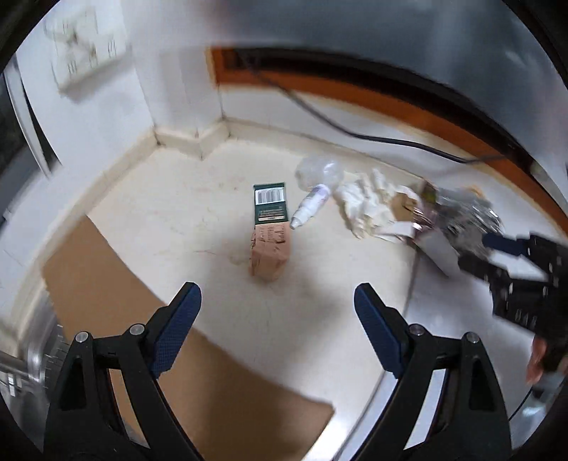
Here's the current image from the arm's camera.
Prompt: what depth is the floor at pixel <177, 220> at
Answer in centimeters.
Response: ~28.6cm.

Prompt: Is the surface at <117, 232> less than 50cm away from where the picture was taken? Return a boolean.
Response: True

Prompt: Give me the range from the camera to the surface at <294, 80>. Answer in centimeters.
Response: ~26.9cm.

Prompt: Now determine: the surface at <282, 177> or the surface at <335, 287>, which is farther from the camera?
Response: The surface at <282, 177>.

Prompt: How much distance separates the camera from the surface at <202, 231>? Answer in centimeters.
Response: ~27.3cm.

